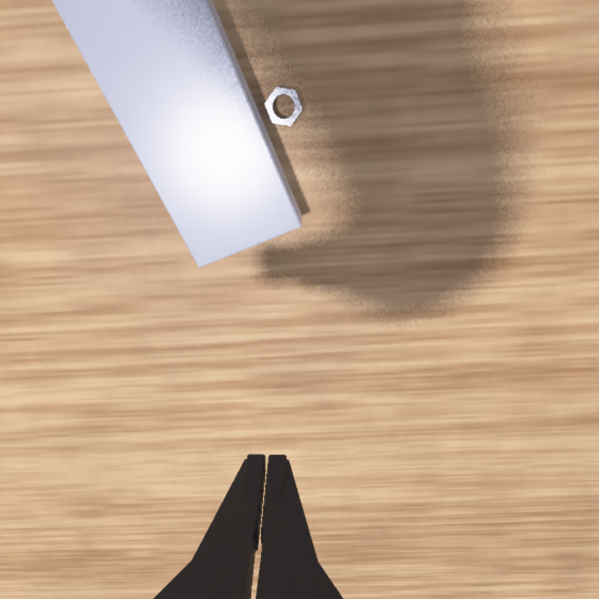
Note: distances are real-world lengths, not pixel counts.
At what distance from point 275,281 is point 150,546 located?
269 mm

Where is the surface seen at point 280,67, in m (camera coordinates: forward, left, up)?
(0.204, 0.009, 0.112)

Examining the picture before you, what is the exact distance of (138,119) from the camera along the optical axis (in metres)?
0.19

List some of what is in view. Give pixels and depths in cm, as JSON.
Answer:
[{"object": "nut", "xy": [272, 110], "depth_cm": 20.4}, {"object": "box", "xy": [187, 119], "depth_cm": 19.2}]

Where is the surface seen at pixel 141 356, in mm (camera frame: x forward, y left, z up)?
(276, 104, -38)

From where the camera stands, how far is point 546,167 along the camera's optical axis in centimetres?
22.2

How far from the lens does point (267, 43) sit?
0.656ft

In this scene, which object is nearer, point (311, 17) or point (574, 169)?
point (311, 17)

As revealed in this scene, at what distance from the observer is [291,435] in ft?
0.99

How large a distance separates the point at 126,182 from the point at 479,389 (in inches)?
10.03

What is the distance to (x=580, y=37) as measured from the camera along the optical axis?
197mm

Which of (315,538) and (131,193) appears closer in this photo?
(131,193)

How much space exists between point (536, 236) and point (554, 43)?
3.75 inches

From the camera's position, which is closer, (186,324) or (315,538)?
(186,324)

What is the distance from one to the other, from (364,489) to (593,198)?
0.25 m

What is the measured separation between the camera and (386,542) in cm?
35.1

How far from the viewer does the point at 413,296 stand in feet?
0.84

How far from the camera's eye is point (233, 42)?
0.656ft
